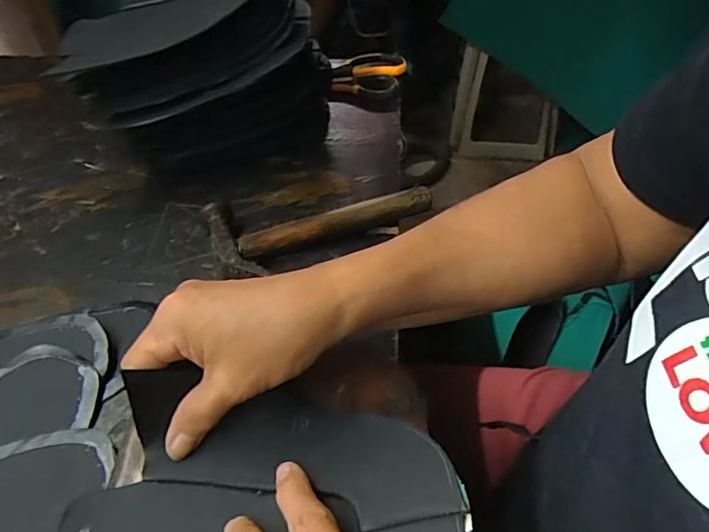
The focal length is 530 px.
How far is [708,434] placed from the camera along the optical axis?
0.192 m

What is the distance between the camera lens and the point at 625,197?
30.3 cm

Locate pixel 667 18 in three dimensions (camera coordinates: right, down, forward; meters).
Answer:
(0.909, -0.717, 1.560)

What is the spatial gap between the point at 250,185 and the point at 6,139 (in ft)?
0.959

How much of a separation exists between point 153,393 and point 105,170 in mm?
322

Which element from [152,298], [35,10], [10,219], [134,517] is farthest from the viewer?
[35,10]

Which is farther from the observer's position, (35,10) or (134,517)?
(35,10)

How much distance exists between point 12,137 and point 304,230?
377mm

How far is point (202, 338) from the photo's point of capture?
0.258m

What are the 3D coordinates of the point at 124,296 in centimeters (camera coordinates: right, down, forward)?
(-17.7, 2.4, 39.7)

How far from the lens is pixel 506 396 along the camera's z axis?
457 millimetres

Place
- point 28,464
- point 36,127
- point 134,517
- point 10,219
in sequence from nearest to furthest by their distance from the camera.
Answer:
point 134,517 → point 28,464 → point 10,219 → point 36,127

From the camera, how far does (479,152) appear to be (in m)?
1.684

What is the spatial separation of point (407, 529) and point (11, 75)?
735 millimetres

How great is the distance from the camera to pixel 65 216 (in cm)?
46.8

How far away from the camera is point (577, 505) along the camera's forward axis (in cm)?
24.8

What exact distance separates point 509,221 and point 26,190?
1.473 ft

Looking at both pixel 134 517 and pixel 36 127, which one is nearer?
pixel 134 517

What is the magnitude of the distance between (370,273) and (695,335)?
5.64 inches

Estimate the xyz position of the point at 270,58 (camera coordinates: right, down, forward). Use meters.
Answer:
(-0.073, -0.179, 0.453)

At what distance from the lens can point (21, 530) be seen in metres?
0.274

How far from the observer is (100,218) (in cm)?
46.5

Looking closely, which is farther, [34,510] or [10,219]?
[10,219]
